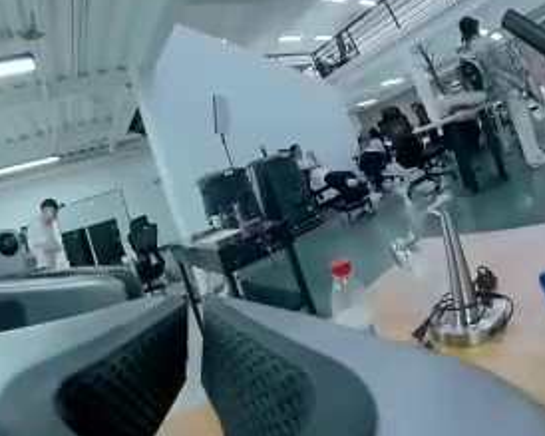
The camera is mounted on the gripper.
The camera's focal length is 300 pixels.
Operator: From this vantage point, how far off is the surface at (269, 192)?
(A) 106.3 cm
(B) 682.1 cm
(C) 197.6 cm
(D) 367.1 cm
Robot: (D) 367.1 cm
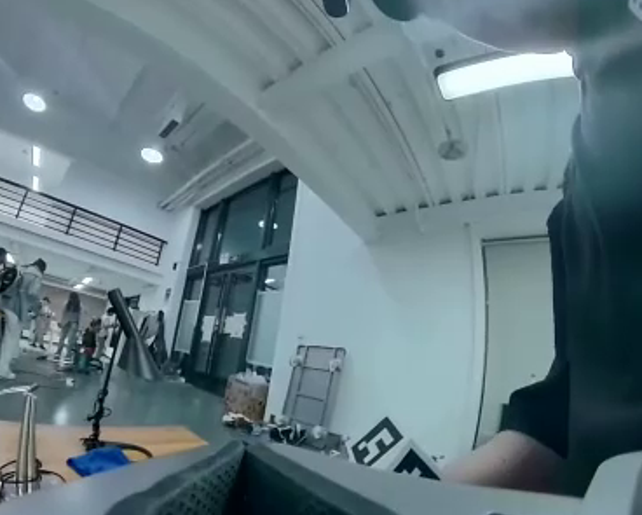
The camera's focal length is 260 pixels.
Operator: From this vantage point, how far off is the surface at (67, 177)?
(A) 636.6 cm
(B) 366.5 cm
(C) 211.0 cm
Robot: (B) 366.5 cm
